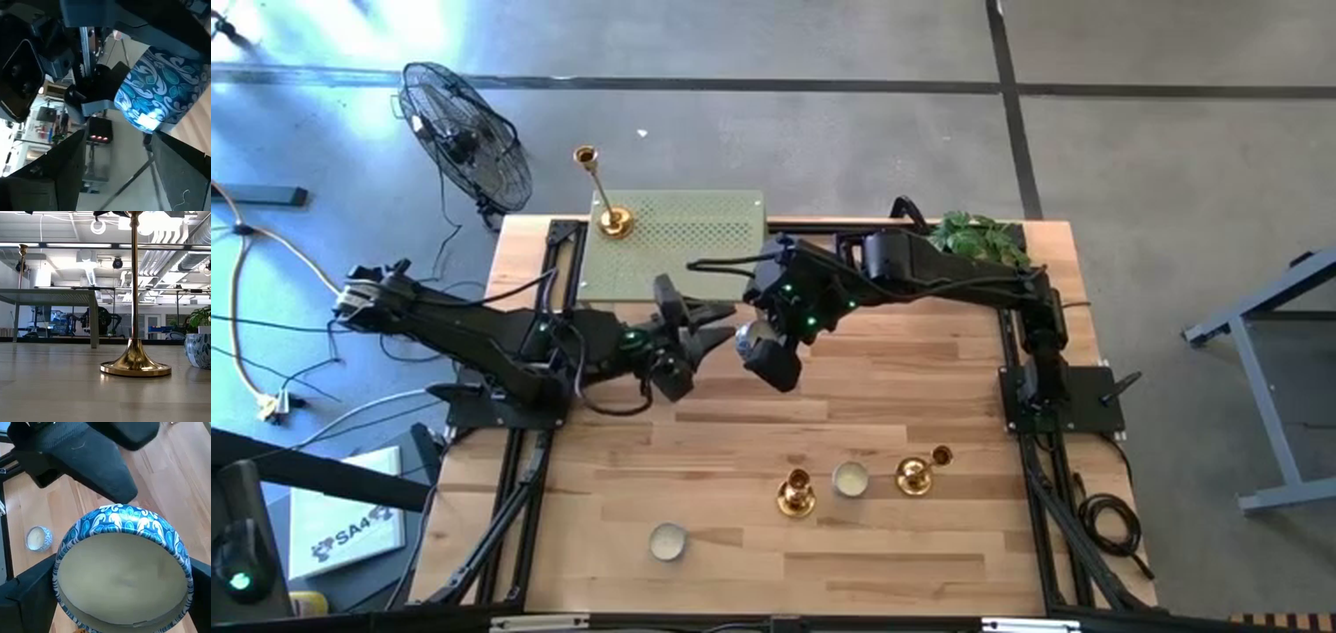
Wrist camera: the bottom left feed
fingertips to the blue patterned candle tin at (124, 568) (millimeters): 15
